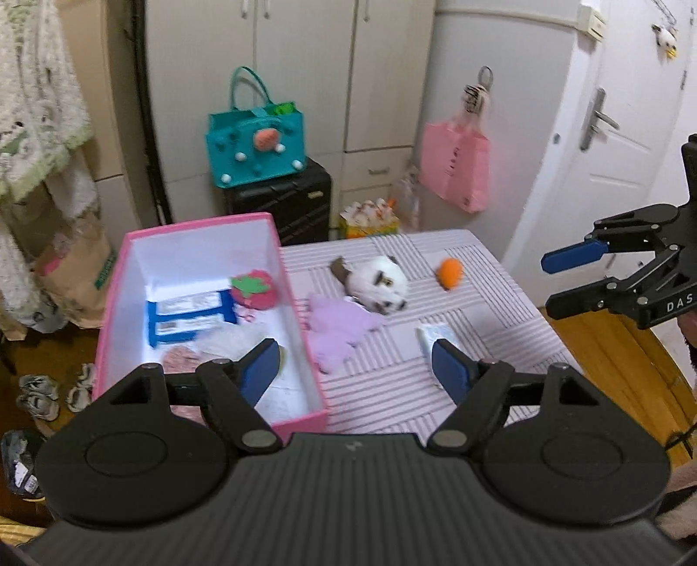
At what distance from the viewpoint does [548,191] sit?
877 mm

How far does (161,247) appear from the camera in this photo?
15.21 inches

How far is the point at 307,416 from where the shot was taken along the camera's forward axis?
8.77 inches

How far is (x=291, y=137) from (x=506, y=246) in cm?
77.3

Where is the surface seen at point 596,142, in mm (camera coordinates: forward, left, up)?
(789, -803, 420)

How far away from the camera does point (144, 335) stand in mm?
355

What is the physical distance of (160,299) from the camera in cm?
41.0

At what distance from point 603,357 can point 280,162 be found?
167.3 cm

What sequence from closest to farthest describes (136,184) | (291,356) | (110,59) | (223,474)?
1. (223,474)
2. (291,356)
3. (110,59)
4. (136,184)

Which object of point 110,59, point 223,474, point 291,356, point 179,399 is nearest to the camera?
point 223,474

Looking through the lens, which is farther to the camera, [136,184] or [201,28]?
[136,184]

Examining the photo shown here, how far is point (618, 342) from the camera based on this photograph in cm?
129.1

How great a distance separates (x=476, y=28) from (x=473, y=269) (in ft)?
3.04

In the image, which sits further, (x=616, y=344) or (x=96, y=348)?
(x=616, y=344)

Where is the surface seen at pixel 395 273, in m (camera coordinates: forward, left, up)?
(0.415, -0.054, -0.005)

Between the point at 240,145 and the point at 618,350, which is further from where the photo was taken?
the point at 618,350

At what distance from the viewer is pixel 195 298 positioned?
407mm

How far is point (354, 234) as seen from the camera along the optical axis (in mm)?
1393

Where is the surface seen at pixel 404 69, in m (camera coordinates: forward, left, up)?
(1.092, -0.200, 0.784)

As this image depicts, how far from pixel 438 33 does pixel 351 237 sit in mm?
959

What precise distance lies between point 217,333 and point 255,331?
4.1cm

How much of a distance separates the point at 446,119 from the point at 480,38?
36.4 centimetres

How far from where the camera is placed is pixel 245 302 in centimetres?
41.1
